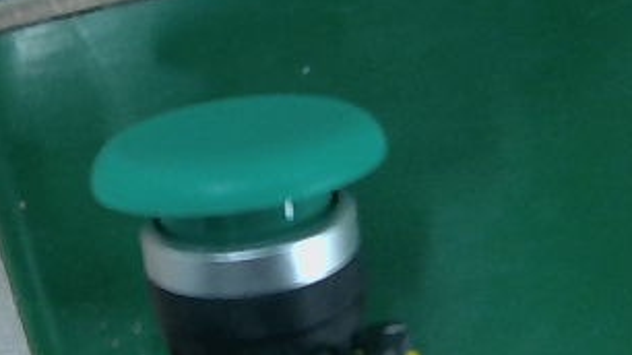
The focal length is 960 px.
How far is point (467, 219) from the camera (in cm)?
17.9
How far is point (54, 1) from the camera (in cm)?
16.2
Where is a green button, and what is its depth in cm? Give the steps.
Location: (250, 155)
Edges: (92, 188), (383, 138)
Apparent size = √((383 - 92)² + (188 - 138)²) = 295 px
Physical size ≈ 4.1 cm
Depth = focal length × physical size / apparent size = 960 × 4.1 / 295 = 13.3 cm
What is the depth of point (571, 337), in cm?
18.6
